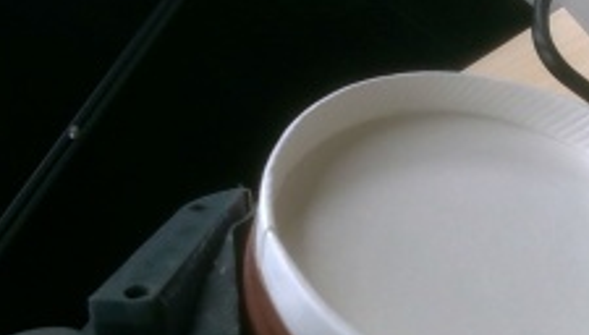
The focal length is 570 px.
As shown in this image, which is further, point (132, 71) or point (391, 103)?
point (132, 71)

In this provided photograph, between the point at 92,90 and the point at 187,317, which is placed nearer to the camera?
the point at 187,317

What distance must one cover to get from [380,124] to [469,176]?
0.67 inches

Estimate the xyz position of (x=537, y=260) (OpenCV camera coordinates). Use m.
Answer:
(0.032, 0.012, 0.072)

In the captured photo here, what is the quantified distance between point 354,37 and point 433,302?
5.090 feet

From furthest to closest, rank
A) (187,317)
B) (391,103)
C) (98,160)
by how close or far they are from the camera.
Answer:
(98,160) > (391,103) > (187,317)

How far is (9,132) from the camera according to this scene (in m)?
1.428

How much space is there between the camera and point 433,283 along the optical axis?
68 millimetres

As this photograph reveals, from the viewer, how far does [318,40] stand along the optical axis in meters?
1.579

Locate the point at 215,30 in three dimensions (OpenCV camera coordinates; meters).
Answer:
(-0.195, -0.358, 1.555)

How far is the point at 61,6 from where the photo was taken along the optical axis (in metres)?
1.498

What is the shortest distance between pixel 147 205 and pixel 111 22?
0.466 m

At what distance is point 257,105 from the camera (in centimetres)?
158.8

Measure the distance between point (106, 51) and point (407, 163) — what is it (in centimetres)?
153.0

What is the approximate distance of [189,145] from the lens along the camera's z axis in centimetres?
153.7

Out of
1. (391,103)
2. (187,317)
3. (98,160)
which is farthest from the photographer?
(98,160)

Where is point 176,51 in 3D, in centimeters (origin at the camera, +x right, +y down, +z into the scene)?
(-28.9, -29.5, 153.2)

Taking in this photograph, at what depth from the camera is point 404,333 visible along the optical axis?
0.063 meters

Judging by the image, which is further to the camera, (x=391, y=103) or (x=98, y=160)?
(x=98, y=160)

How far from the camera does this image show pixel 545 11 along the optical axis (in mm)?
198

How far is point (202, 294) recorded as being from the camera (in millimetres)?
77
